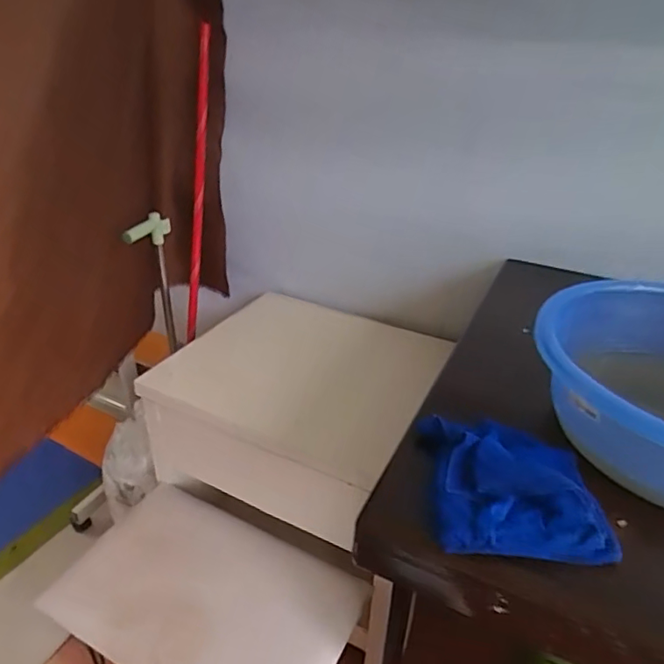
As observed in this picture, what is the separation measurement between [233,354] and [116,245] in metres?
0.308

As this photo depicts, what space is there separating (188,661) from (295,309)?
732 mm

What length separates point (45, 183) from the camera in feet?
3.044

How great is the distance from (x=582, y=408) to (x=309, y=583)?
2.026ft

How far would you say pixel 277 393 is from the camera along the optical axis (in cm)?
98.9

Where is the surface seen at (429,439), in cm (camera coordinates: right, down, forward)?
(10.4, 11.5, 57.1)

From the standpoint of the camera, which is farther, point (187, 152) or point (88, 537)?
point (88, 537)

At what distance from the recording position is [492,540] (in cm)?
44.4

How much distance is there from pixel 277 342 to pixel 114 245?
37.0 cm

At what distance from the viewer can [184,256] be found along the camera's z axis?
1348 mm

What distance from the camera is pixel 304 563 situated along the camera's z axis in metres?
0.957

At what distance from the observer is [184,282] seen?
1.438m

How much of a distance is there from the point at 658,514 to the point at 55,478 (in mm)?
1557

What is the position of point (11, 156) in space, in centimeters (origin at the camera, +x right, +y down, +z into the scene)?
(-52.7, -28.9, 87.9)

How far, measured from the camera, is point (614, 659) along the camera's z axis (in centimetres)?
41.0

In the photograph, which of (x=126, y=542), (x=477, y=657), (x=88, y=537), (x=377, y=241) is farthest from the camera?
(x=377, y=241)

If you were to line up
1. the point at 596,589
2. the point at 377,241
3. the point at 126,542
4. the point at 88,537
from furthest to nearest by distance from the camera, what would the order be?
the point at 377,241, the point at 88,537, the point at 126,542, the point at 596,589

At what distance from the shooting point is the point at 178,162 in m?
1.189

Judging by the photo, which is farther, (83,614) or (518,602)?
(83,614)

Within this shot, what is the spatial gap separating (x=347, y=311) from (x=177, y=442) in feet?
1.636

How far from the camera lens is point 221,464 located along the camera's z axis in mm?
1003

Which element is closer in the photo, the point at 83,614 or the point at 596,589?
the point at 596,589

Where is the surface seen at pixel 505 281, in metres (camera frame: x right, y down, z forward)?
(0.351, -0.102, 1.079)
